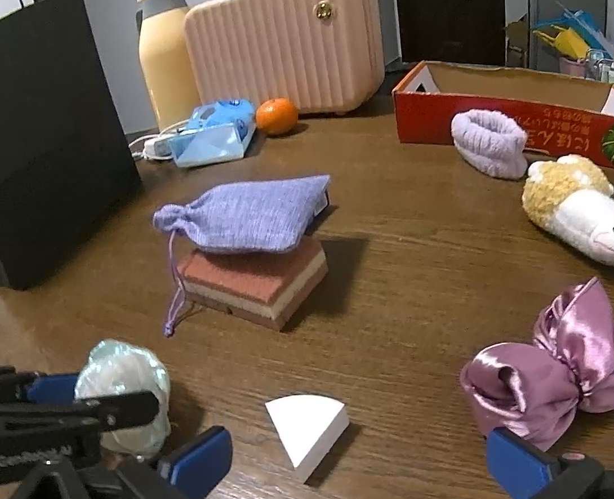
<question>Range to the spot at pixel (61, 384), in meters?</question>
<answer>0.211 meters from the camera.</answer>
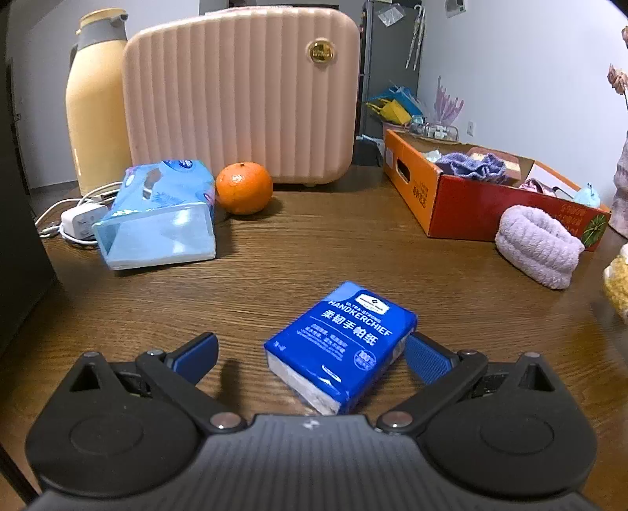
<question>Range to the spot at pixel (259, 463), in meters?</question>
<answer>0.046 meters from the camera.</answer>
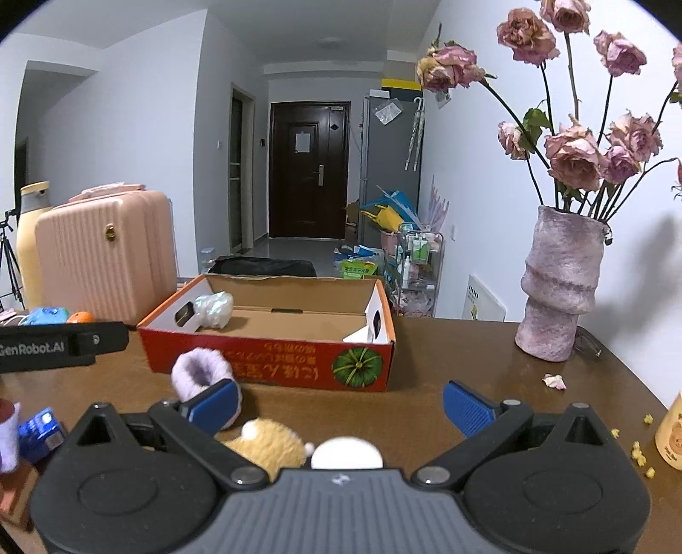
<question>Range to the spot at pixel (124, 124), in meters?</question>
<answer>2.089 meters from the camera.</answer>
